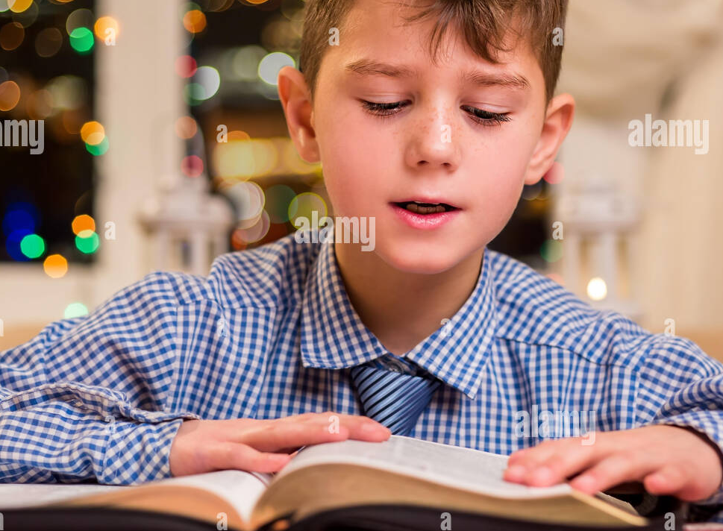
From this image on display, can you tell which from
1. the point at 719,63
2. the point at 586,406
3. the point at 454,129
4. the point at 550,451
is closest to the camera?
the point at 550,451

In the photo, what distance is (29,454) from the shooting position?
62 centimetres

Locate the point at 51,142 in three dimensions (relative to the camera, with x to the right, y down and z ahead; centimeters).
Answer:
(-92, -36, 263)

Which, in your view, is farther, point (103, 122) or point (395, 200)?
point (103, 122)

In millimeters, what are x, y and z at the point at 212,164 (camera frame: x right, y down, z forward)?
(-445, -302, 2666)

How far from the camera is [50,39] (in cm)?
261

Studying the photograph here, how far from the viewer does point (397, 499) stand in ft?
1.50

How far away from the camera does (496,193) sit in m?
0.76

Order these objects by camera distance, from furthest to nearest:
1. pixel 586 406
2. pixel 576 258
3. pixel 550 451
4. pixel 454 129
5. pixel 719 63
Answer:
pixel 719 63 > pixel 576 258 > pixel 586 406 > pixel 454 129 > pixel 550 451

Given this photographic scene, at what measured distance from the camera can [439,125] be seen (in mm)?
702

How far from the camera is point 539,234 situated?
2593 millimetres

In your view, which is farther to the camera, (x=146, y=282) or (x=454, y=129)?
(x=146, y=282)

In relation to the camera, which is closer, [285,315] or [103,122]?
[285,315]

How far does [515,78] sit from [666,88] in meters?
1.76

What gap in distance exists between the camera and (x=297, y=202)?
2.66 metres

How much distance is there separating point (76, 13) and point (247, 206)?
75 cm

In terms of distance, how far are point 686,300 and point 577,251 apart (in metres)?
0.58

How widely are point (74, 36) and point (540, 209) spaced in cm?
145

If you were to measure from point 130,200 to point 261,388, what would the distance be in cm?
184

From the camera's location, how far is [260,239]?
2594 millimetres

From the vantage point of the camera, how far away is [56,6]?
259 centimetres

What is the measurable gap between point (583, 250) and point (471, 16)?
5.50ft

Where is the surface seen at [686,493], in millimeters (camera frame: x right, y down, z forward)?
(198, 139, 554)
